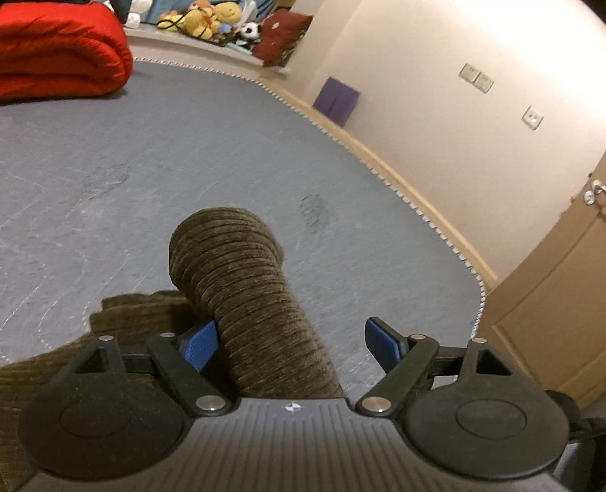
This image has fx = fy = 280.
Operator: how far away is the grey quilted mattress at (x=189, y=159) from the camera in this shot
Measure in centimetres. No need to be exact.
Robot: roughly 49 cm
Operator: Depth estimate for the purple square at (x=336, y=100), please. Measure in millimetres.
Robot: roughly 1318 mm
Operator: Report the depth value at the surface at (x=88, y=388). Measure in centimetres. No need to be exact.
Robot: roughly 5 cm
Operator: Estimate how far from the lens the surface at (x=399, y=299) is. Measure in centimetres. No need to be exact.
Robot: roughly 49 cm
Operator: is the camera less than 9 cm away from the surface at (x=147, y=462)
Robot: yes
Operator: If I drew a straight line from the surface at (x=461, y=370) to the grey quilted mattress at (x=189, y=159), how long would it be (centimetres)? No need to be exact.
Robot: roughly 54 cm
